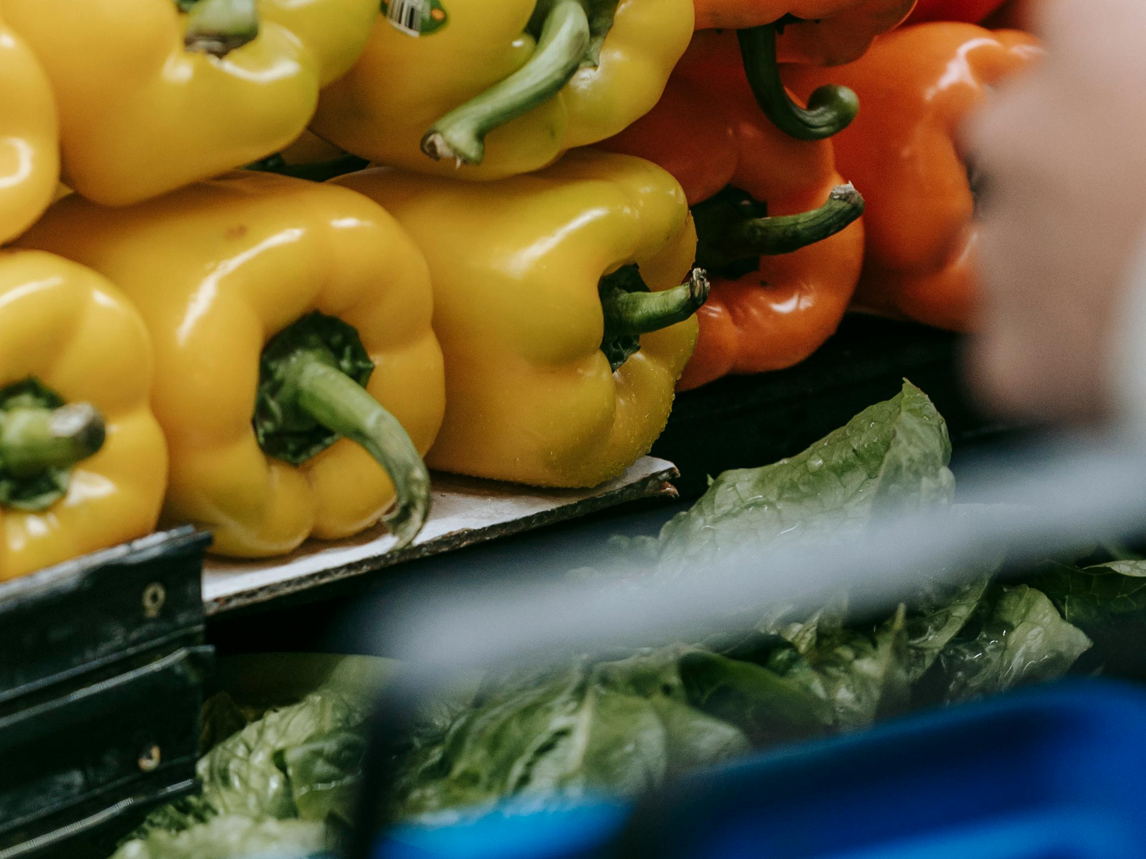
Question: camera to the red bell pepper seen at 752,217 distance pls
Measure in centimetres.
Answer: 98.3

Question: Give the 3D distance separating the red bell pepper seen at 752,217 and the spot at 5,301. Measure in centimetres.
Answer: 22.8

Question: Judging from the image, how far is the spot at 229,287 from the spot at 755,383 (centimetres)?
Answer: 18.7

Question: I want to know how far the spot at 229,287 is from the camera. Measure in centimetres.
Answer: 85.6

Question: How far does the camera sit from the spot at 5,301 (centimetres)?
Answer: 81.3

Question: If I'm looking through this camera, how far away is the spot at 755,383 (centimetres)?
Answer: 100.8

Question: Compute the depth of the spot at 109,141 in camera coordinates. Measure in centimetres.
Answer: 84.2

